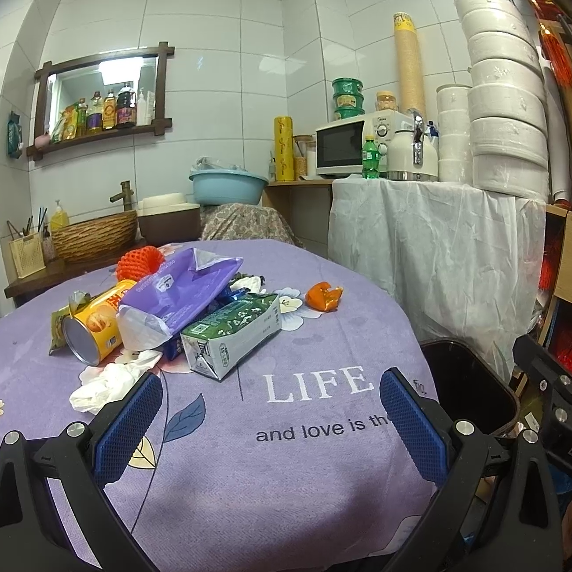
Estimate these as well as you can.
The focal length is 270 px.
(1) For this image, determine the depth of the orange peel.
(A) 380 millimeters
(B) 182 millimeters
Solution: (A)
(2) Nearer to camera: the white-draped counter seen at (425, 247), or the blue basin?
(A) the white-draped counter
(B) the blue basin
Solution: (A)
(3) Of the yellow can and the purple bag, which is a longer way from the camera?
(A) the yellow can
(B) the purple bag
Solution: (B)
(4) Compare the depth of the microwave and the purple cloth. Which is farther?
(A) the microwave
(B) the purple cloth
Solution: (A)
